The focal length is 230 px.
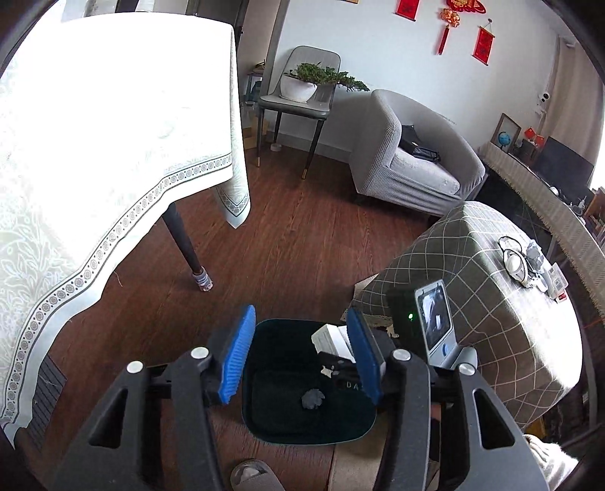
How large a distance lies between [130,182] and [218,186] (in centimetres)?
25.8

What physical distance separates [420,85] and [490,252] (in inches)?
60.96

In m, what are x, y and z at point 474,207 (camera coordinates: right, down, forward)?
(0.377, -0.092, 0.394)

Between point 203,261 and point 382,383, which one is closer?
point 382,383

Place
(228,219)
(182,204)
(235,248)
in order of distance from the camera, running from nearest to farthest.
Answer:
(228,219) → (235,248) → (182,204)

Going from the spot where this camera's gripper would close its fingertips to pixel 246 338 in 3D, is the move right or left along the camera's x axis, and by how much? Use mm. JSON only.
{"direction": "left", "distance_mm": 26}

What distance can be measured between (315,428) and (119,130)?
0.690 m

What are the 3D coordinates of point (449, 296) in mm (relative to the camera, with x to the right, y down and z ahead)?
(217, 67, 285)

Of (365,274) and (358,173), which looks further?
(358,173)

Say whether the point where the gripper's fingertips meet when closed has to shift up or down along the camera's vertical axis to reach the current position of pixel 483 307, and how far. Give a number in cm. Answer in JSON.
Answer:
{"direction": "down", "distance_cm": 4.1}

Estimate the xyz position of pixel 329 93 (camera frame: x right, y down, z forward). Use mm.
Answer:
(187, -1013, 1247)

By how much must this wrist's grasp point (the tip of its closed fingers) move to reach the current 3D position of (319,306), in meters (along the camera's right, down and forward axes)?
(0.063, 0.153, 0.638)

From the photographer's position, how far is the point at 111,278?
2.072ft

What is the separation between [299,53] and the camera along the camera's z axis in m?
1.141

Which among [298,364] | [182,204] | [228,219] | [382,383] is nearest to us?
[382,383]

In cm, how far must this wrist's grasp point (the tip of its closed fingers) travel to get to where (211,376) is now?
6.8

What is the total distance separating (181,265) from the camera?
0.755 meters

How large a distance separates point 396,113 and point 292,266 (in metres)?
1.215

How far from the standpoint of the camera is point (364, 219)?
1189mm

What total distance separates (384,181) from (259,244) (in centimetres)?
69.2

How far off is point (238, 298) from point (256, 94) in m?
3.113

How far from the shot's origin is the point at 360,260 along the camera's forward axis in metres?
0.969

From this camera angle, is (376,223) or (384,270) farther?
(376,223)

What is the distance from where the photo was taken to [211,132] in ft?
1.011

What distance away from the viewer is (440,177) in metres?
1.036

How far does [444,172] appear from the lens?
3.596 feet

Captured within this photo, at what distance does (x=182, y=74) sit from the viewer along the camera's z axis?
20.2 centimetres
